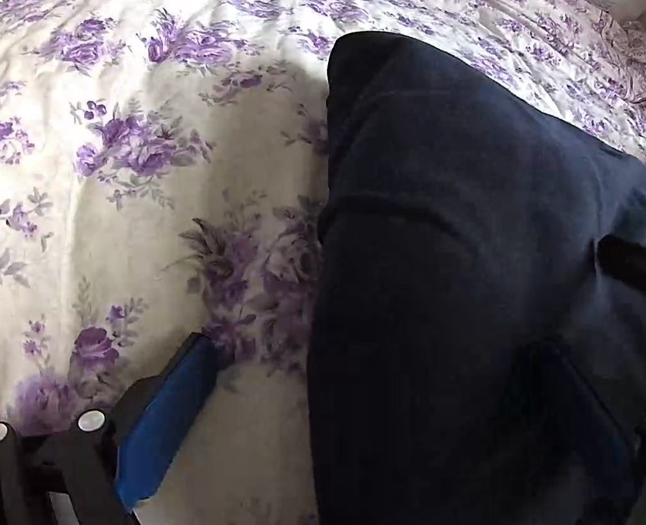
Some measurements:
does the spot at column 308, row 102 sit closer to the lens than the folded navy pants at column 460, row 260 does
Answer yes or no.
No

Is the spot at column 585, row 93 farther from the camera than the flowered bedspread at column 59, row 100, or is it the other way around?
The spot at column 585, row 93 is the farther one.

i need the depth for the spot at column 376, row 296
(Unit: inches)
Estimated at 3.9 inches.

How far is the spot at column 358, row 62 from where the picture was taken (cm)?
It's 15.0 centimetres away.

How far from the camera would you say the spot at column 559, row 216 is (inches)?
4.9 inches.

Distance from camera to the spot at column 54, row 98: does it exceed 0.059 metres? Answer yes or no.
Yes

